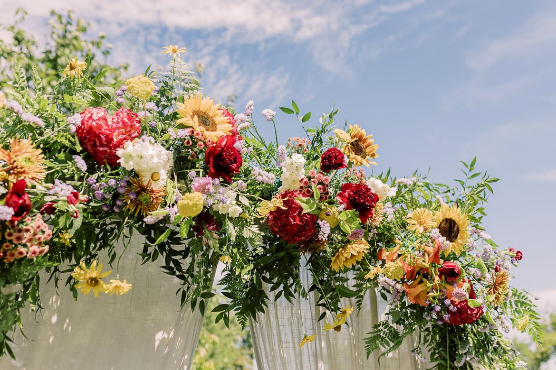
[request] Tell me the distance between the camera and the sunflower at (204,117). Use a full sentence.
[reply] Relative to the camera, the sunflower at (204,117) sits at a depth of 45.3 inches.
[request] Tell me the distance between the camera and the white flower cluster at (147,160). Use a full sentence.
[reply] Relative to the camera, the white flower cluster at (147,160) sits at a depth of 39.3 inches.
[request] Tell me the distance between the camera and the surface at (317,200). Use a full sentence.
[reply] Relative to the camera, the surface at (317,200) sits at a depth of 46.9 inches.
